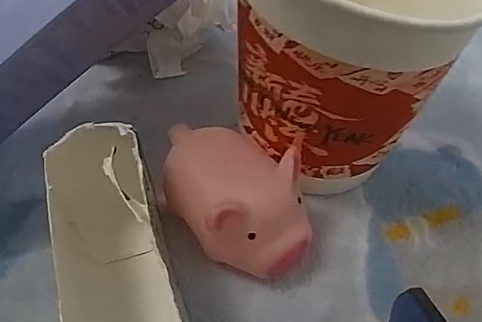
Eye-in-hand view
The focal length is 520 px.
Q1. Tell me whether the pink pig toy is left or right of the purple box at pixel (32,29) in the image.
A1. right

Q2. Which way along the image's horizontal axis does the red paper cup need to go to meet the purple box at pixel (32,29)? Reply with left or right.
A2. left

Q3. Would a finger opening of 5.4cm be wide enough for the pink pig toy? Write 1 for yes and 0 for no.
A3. 1

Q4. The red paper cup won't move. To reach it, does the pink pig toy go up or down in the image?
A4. up

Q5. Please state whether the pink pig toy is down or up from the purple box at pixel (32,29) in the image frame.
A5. down

